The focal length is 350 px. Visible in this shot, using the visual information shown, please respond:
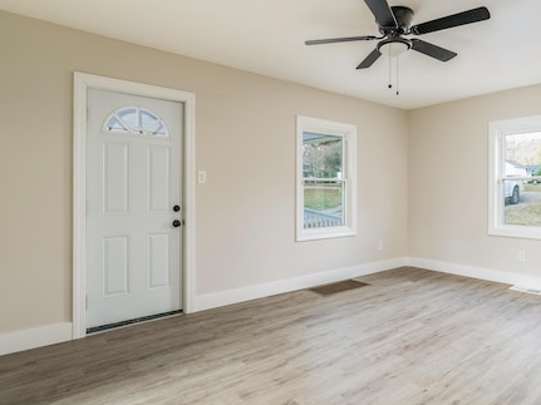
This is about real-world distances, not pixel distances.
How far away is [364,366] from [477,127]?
13.3 feet

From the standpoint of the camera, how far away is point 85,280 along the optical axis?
3.45 m

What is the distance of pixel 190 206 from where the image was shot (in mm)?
3899

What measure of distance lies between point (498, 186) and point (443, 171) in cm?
87

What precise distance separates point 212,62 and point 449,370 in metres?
3.75

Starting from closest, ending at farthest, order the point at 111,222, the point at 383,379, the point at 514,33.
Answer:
1. the point at 383,379
2. the point at 514,33
3. the point at 111,222

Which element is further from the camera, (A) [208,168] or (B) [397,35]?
(A) [208,168]

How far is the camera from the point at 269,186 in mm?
4416

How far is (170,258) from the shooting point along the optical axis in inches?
153

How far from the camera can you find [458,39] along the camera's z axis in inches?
117

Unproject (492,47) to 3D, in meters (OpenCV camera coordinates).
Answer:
(2.18, -1.53, 3.08)

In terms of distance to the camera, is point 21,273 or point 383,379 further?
point 21,273

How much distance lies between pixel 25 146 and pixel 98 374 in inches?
76.0

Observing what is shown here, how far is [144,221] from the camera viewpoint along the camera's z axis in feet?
12.4

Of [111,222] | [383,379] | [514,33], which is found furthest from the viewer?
[111,222]

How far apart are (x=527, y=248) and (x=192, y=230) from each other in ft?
14.3

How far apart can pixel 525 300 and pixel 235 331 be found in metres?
3.36

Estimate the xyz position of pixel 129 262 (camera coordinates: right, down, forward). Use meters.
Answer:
(-1.35, 0.59, 3.71)

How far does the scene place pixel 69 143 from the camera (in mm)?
3349

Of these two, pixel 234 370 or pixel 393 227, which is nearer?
pixel 234 370

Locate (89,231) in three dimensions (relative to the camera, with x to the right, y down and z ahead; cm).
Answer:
(-163, 26, 351)

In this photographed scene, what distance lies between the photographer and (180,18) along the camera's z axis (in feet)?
9.85

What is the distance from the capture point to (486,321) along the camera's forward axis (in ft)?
10.6
